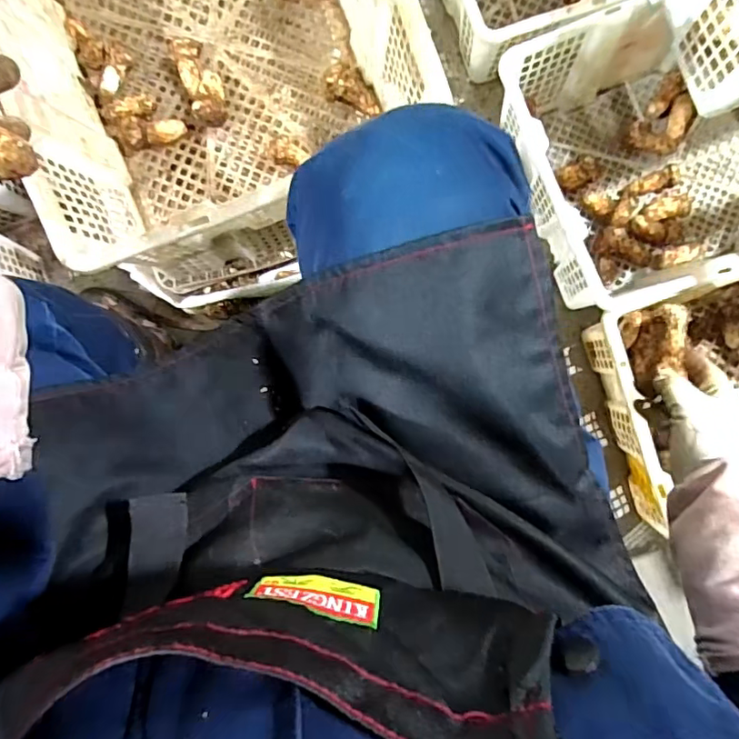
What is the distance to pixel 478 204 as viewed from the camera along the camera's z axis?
316mm

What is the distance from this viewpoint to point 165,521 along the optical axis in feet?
1.085

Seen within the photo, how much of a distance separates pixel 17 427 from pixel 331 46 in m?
0.526

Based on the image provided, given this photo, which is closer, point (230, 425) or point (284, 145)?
point (230, 425)

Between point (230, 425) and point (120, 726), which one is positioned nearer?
point (120, 726)

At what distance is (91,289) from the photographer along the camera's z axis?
84.8 cm

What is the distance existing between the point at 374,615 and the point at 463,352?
170 mm

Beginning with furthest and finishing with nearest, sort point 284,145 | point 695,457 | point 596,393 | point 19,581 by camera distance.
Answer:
point 596,393
point 284,145
point 695,457
point 19,581

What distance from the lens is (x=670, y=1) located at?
0.639m

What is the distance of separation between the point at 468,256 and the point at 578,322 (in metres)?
0.584

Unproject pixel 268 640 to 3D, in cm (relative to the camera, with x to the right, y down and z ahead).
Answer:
(-2.9, 7.8, 15.7)

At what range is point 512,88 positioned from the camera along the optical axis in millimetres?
696

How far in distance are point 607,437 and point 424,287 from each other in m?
0.634

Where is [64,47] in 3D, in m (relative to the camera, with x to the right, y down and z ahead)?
(-0.336, -0.354, 0.587)

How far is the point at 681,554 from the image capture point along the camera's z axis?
0.409 meters

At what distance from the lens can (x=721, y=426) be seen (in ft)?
1.426

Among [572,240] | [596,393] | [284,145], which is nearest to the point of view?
[284,145]

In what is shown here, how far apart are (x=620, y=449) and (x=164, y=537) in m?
0.710

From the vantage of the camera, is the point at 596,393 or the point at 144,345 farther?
the point at 596,393

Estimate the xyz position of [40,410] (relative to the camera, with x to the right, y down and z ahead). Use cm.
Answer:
(-22.2, 2.8, 36.5)

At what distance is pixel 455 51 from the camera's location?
0.839 meters

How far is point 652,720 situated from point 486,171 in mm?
278

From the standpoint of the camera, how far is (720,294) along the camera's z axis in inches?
32.20
